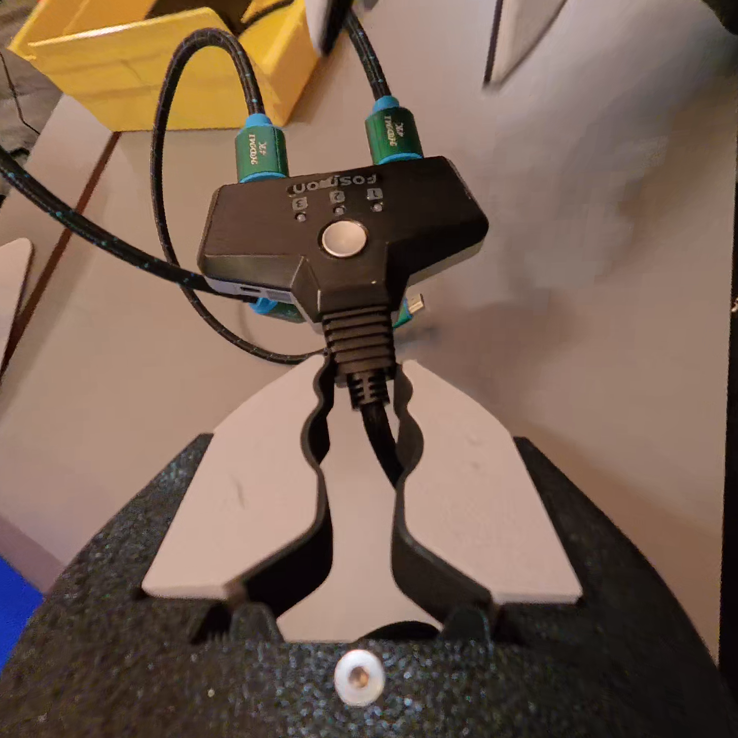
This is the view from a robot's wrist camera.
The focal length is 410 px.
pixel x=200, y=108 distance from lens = 42 cm
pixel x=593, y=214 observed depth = 26 cm
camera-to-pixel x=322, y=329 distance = 13 cm
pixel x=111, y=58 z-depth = 39 cm
